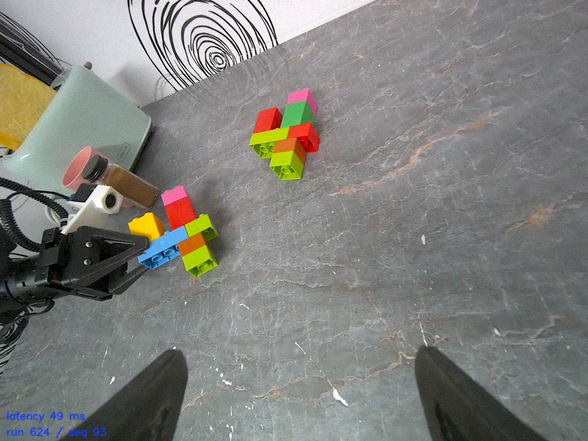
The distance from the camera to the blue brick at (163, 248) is 321 millimeters.
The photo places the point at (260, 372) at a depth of 255 millimeters.
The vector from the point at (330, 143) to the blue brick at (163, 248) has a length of 250 millimeters.
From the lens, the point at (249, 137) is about 413 millimeters away.
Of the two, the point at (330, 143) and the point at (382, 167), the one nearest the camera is the point at (382, 167).
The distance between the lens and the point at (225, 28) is 486 millimeters.
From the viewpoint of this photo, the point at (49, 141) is 439 millimeters away.
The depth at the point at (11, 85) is 416 millimeters.
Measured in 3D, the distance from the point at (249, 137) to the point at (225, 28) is 242 millimeters.
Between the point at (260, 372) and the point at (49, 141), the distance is 510 millimeters.
